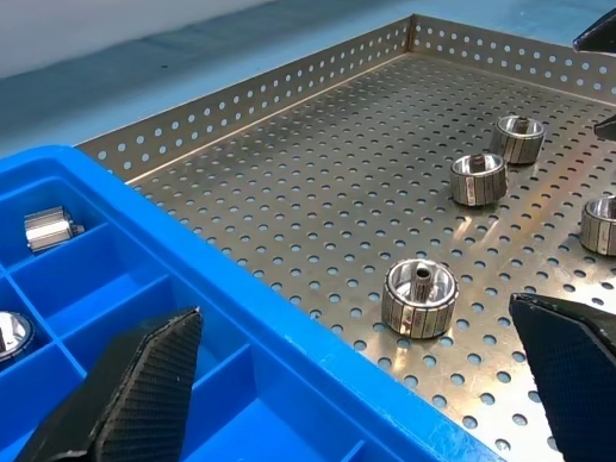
Tell me how far into the scene the spot at pixel (253, 280) sits, measured from the camera. I need it in m. Leave out the unit.
0.176

I'm trying to figure out how much farther back the spot at pixel (557, 150) is than the spot at pixel (596, 228). Any idea (m)? Leave out the unit.
0.119

Can you measure the spot at pixel (310, 151) to the spot at pixel (557, 150) (m)? Leave out the unit.
0.211

Is it the case that the spot at pixel (23, 306) is closer to the camera than the spot at pixel (154, 180)? True or false?
True

What's nearer the camera in this picture, the spot at pixel (393, 195) or the spot at pixel (310, 151)?
spot at pixel (393, 195)

